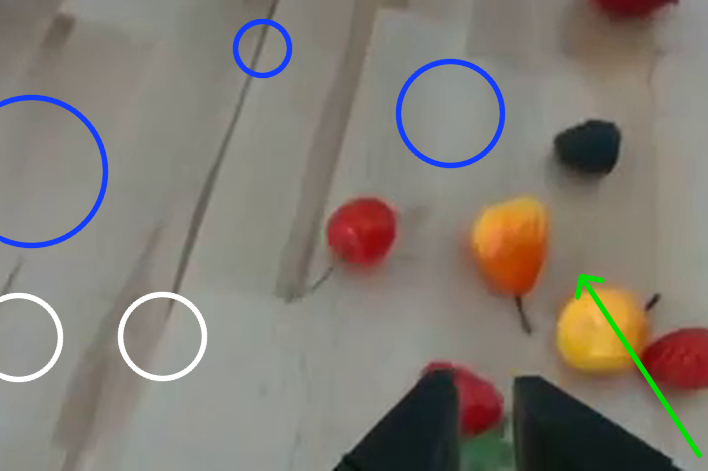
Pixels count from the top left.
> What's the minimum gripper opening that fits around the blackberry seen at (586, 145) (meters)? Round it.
0.03 m
